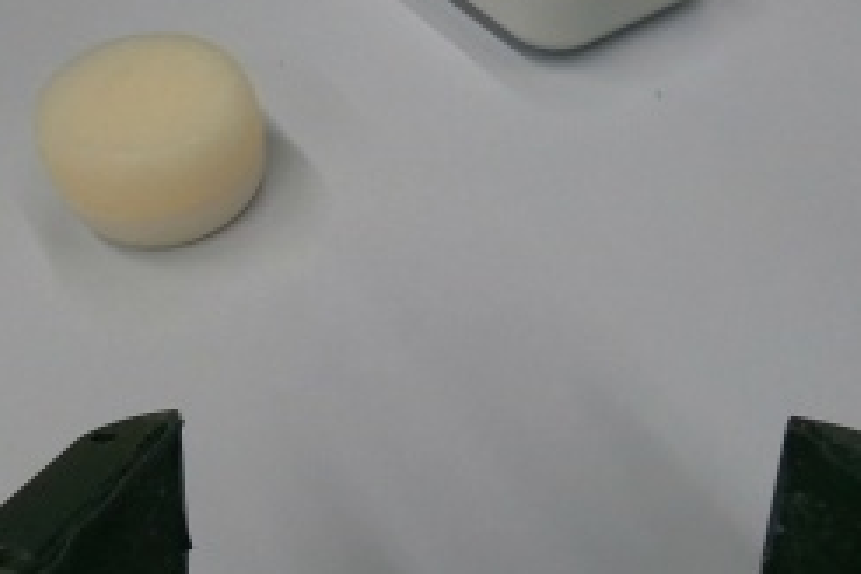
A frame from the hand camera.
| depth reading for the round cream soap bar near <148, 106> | 8.3 inches |
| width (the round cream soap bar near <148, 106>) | 2.5 inches |
